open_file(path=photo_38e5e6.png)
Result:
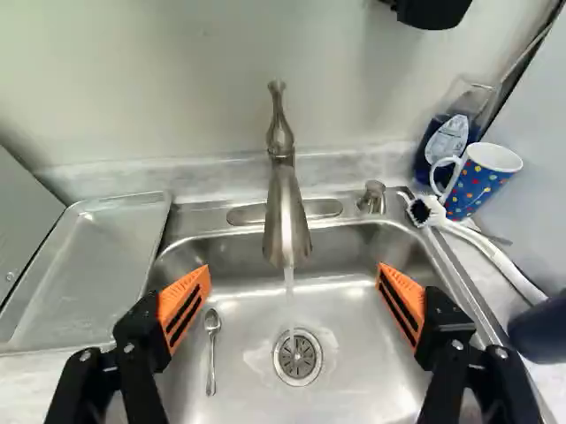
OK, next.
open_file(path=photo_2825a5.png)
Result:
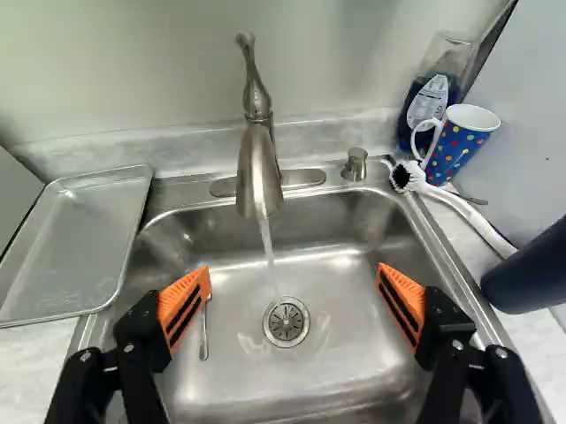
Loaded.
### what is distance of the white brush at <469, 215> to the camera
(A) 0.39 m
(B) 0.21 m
A

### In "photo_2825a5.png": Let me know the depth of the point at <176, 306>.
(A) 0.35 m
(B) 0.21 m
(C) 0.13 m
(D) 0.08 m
C

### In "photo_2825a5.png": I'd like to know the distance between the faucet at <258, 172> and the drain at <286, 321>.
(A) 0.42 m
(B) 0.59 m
A

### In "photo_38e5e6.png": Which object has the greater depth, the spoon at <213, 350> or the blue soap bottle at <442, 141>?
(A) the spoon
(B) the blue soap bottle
A

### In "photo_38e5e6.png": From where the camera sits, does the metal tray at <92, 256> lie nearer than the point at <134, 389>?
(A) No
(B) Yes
A

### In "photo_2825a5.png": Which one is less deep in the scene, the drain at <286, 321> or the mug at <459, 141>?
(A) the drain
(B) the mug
B

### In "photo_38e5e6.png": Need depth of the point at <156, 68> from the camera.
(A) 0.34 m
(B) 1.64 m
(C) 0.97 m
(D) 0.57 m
A

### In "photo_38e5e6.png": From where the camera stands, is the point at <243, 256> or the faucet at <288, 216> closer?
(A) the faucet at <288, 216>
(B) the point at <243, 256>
A

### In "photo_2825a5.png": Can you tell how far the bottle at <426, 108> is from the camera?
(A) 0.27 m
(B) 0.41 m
B

